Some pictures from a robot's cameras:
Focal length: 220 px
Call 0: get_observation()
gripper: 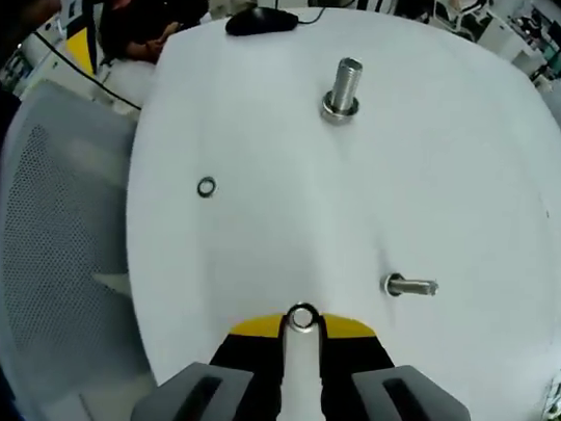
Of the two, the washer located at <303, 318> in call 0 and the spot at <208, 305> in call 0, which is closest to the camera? The washer located at <303, 318> in call 0.
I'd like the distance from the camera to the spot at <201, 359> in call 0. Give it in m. 0.147 m.
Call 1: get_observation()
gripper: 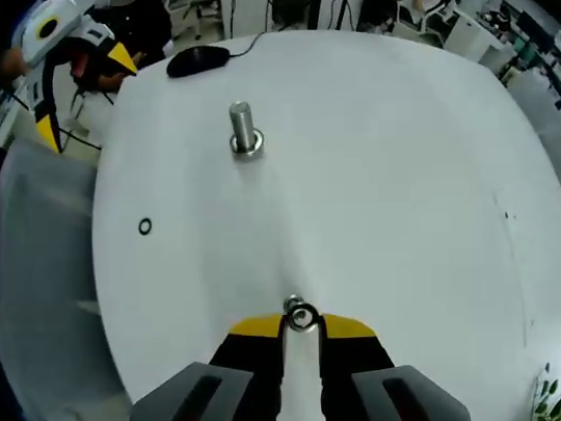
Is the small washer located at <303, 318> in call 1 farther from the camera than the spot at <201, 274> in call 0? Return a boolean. False
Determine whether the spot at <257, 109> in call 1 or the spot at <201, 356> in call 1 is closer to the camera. The spot at <201, 356> in call 1.
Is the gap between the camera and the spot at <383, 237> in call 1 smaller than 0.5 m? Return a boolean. True
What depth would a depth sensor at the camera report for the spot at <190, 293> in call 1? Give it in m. 0.188 m.
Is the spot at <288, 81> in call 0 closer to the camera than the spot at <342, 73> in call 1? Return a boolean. True
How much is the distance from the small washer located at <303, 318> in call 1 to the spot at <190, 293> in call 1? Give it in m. 0.121 m.
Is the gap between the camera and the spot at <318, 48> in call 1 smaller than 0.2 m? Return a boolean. False
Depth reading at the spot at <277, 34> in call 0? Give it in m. 0.254 m.
